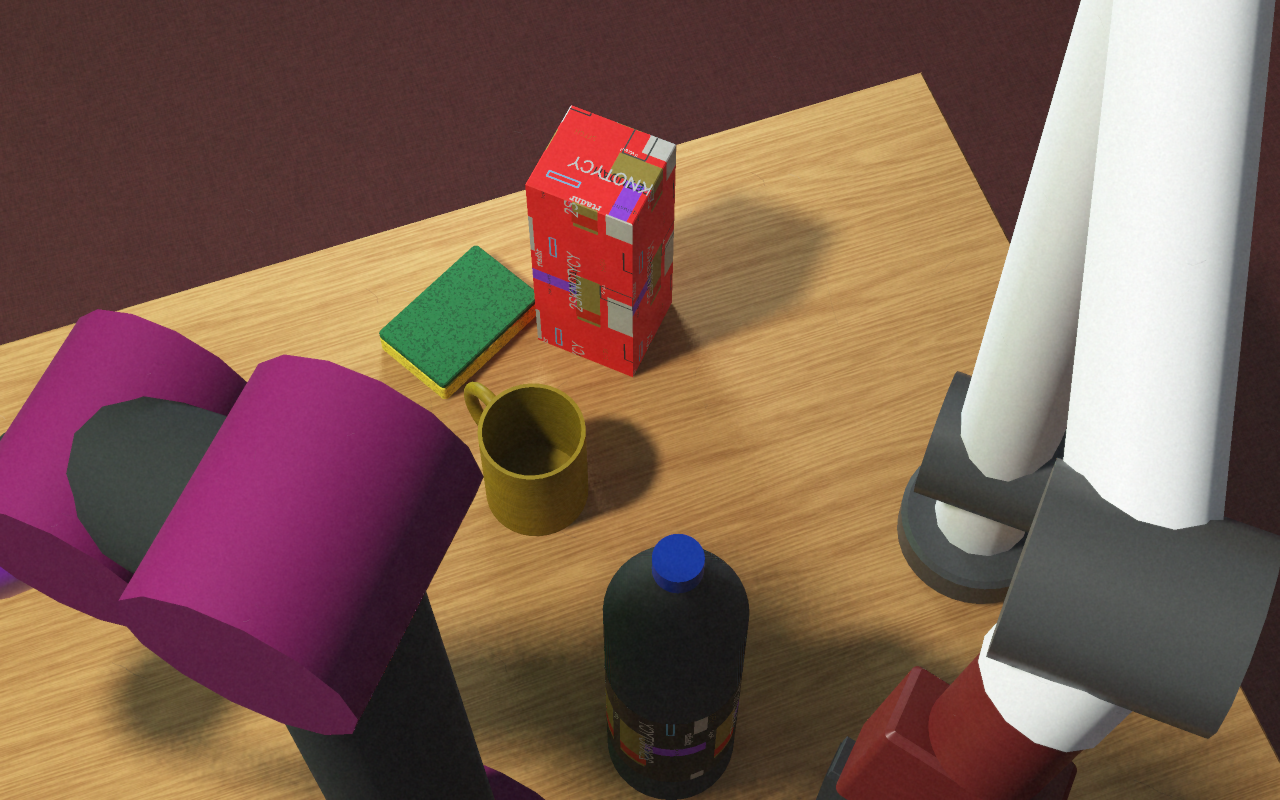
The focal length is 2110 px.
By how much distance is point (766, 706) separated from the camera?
1482 millimetres

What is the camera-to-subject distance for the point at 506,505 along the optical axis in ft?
4.954

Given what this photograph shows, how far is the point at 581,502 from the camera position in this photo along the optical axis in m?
1.539

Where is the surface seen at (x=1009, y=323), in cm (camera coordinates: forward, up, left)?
(123.7, 4.5, -21.6)

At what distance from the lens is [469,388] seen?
1.516 meters

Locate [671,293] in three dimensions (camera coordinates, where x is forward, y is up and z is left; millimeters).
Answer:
(1622, 82, -24)

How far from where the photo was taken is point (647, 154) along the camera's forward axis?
4.740 feet

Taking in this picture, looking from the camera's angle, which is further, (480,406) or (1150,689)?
(480,406)

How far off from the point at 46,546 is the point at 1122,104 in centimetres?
51.1

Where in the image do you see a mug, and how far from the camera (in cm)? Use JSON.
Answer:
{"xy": [532, 447], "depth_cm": 157.3}

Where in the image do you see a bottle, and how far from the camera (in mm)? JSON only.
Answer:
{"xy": [673, 667], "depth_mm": 1240}

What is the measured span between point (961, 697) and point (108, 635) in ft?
2.560

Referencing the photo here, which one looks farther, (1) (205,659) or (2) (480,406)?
(2) (480,406)

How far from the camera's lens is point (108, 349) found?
979 mm

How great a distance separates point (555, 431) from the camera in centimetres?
154.8

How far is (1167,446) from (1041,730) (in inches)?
5.34

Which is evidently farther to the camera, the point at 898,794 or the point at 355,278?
the point at 355,278

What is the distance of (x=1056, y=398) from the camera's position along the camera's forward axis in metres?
1.291

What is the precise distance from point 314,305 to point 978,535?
1.775 ft
